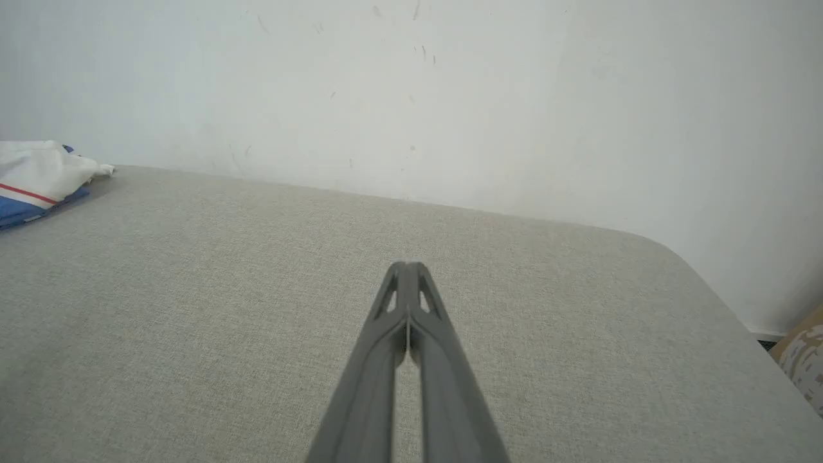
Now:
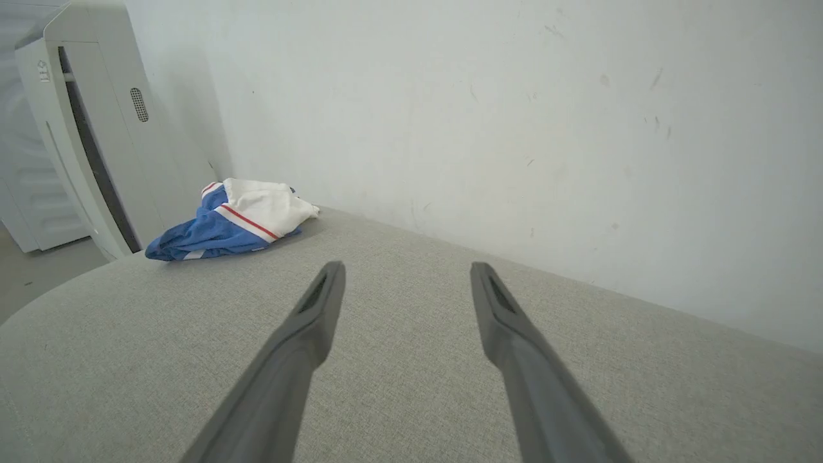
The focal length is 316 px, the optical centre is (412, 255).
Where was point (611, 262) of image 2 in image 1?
[416, 181]
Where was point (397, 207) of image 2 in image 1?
[216, 155]
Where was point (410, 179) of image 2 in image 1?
[221, 123]
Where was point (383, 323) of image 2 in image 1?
[180, 258]
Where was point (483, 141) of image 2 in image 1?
[284, 75]
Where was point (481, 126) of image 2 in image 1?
[278, 59]
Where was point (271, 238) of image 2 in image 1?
[47, 203]
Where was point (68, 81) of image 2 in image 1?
out of view
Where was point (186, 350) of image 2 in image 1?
out of view
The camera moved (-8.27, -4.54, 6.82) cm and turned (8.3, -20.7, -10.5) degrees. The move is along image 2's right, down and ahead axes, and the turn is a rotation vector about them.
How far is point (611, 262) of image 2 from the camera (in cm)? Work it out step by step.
Match in image 1: (416, 181)
Lens distortion: small
Without the rotation = (416, 181) rotated by (-8.3, 20.7, 10.5) degrees = (544, 237)
Shift in x = 544 − 611 = -67 px
Pixels from centre = 544 − 412 = 132 px
Depth = (focal length × move right − pixels from centre × move ahead) ÷ shift = (316 × (-8.27) − 132 × 6.82) ÷ (-67) = (-2613.32 − 900.24) ÷ (-67) = -3513.56 ÷ (-67) = 52.4 cm
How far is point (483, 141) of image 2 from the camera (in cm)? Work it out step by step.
Match in image 1: (284, 75)
Lens distortion: small
Without the rotation = (284, 75) rotated by (-8.3, 20.7, 10.5) degrees = (434, 132)
Shift in x = 434 − 483 = -49 px
Pixels from centre = 434 − 412 = 22 px
Depth = (focal length × move right − pixels from centre × move ahead) ÷ shift = (316 × (-8.27) − 22 × 6.82) ÷ (-49) = (-2613.32 − 150.04) ÷ (-49) = -2763.36 ÷ (-49) = 56.4 cm
